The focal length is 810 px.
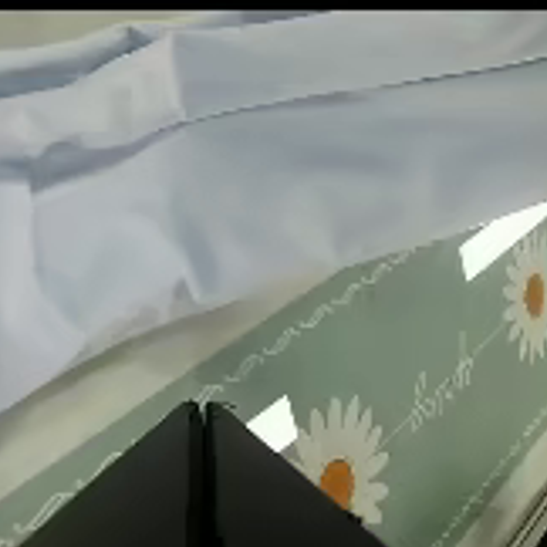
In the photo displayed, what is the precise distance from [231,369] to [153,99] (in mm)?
149

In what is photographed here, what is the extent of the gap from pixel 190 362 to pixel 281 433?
8.8 centimetres

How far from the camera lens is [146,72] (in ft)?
1.297

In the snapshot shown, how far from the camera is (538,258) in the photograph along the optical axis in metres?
0.736

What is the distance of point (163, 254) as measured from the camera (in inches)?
15.78

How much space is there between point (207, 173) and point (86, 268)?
0.092 metres

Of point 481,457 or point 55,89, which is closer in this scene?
point 55,89

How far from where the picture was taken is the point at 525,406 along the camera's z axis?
2.363 ft

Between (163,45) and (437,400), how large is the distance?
13.42 inches

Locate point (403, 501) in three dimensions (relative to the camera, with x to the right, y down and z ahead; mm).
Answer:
(92, 161, 575)

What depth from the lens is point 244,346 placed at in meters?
0.450

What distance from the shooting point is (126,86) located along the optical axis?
386 millimetres

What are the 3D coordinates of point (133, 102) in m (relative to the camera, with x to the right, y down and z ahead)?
(-0.067, -0.082, 0.389)

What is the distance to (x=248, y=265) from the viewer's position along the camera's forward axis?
448 millimetres

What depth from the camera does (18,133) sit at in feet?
1.120

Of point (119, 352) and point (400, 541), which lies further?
point (400, 541)

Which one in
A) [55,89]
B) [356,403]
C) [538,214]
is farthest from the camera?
[538,214]

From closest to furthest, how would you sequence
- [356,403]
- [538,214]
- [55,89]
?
1. [55,89]
2. [356,403]
3. [538,214]

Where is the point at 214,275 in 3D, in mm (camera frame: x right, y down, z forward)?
(-31, 1, 429)

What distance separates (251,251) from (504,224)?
0.313 metres

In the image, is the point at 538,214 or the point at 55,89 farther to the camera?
the point at 538,214

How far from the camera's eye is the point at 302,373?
48.9cm

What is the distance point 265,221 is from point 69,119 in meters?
0.135
